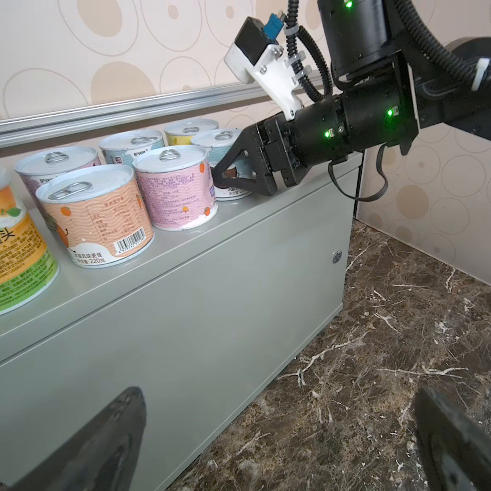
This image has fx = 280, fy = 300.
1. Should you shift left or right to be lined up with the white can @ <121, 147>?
The white can @ <121, 147>? left.
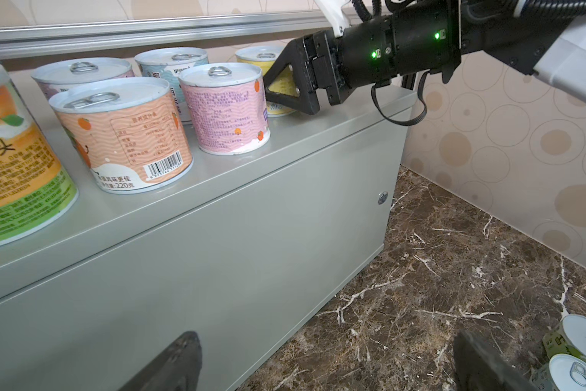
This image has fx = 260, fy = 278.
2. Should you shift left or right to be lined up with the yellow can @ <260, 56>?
The yellow can @ <260, 56>? left.
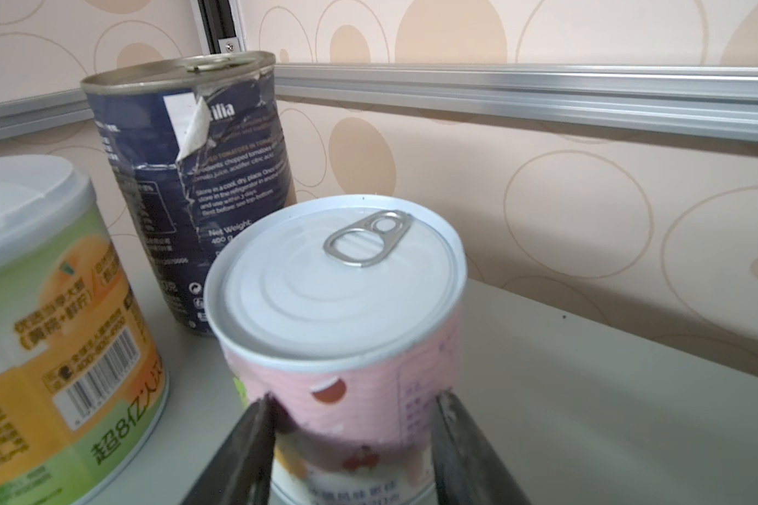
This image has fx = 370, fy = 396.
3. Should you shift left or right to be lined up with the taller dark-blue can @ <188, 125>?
The taller dark-blue can @ <188, 125>? left.
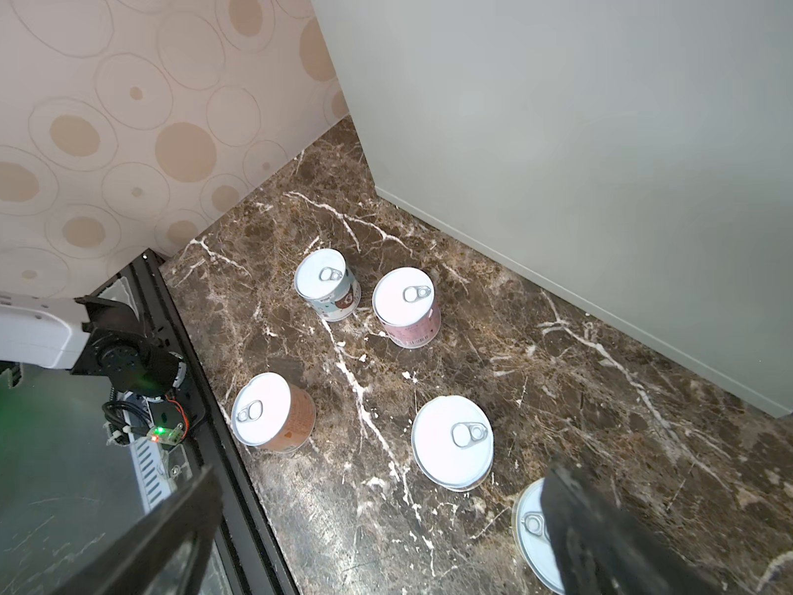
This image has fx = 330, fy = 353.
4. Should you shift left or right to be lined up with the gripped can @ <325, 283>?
The gripped can @ <325, 283>? left.
